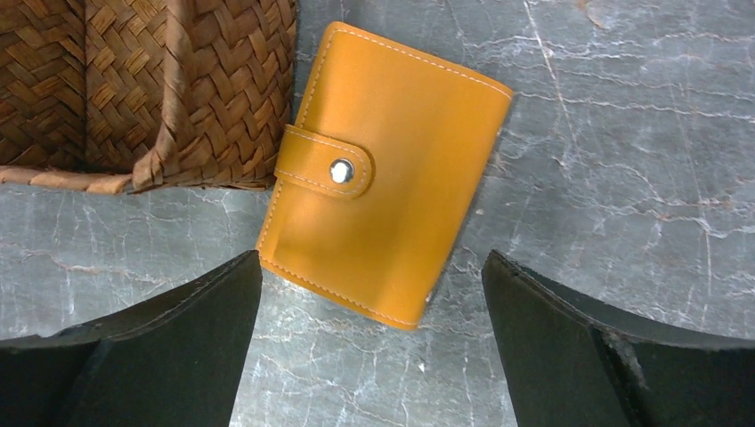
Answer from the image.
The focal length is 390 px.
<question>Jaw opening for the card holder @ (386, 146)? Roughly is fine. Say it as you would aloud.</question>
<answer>Seventy-eight millimetres.</answer>
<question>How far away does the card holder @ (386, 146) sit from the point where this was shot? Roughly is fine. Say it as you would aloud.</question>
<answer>One hundred forty-eight millimetres.</answer>
